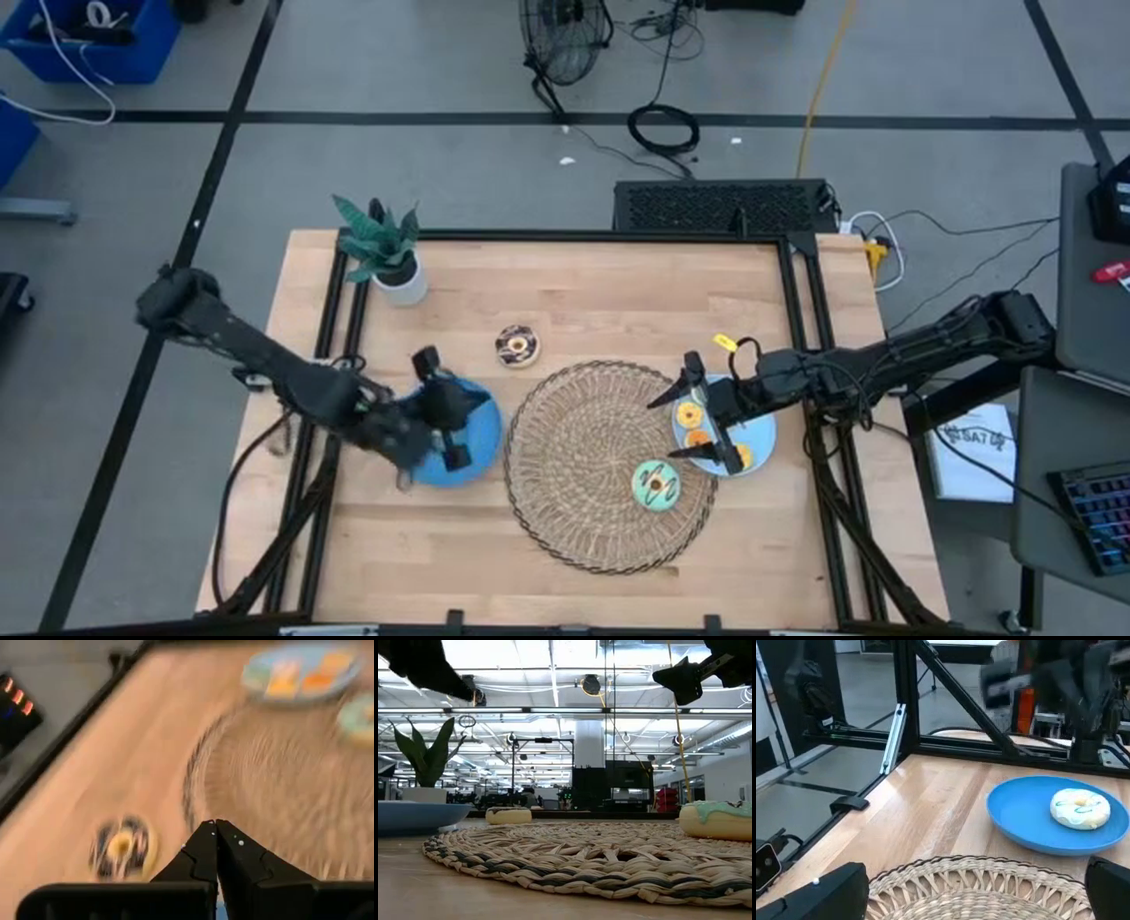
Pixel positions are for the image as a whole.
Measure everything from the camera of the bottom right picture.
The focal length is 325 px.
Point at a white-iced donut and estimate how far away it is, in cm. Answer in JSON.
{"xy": [1081, 808], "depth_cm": 43.9}
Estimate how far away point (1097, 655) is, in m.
0.31
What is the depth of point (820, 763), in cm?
284.3
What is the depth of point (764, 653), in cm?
247.1
